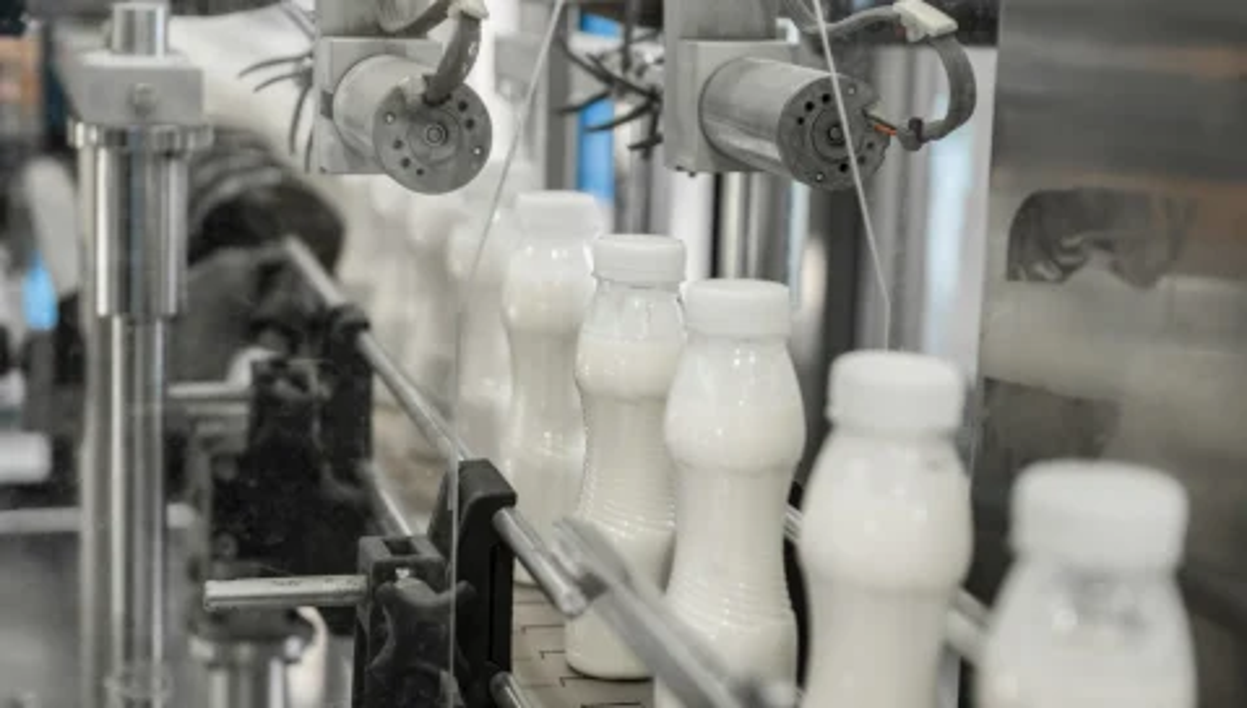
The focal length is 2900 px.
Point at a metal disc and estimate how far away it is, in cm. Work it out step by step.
Position in the image: (433, 141)
Endpoints: (376, 144), (493, 136)
Size in pixels = √((493 - 376)² + (144 - 136)²) = 117 px
Physical size ≈ 4.1 cm
Depth = focal length · physical size / size in pixels = 2900 · 4.1 / 117 = 101.6 cm
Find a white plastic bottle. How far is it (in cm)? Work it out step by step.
Position in the image: (631, 425)
Endpoints: (615, 675), (641, 238)
Size in pixels = √((641 - 615)² + (675 - 238)²) = 438 px
Physical size ≈ 15.8 cm
Depth = focal length · physical size / size in pixels = 2900 · 15.8 / 438 = 104.6 cm
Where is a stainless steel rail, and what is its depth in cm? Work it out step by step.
Position in the image: (285, 592)
Endpoints: (204, 597), (365, 589)
Size in pixels = √((365 - 204)² + (597 - 589)²) = 161 px
Physical size ≈ 6.2 cm
Depth = focal length · physical size / size in pixels = 2900 · 6.2 / 161 = 111.7 cm
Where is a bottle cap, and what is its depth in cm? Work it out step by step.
Position in the image: (1099, 516)
Endpoints: (1014, 506), (1185, 524)
Size in pixels = √((1185 - 1014)² + (524 - 506)²) = 172 px
Physical size ≈ 4.5 cm
Depth = focal length · physical size / size in pixels = 2900 · 4.5 / 172 = 75.9 cm
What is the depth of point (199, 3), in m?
1.295
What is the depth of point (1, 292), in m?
1.379
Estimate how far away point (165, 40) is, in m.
1.275
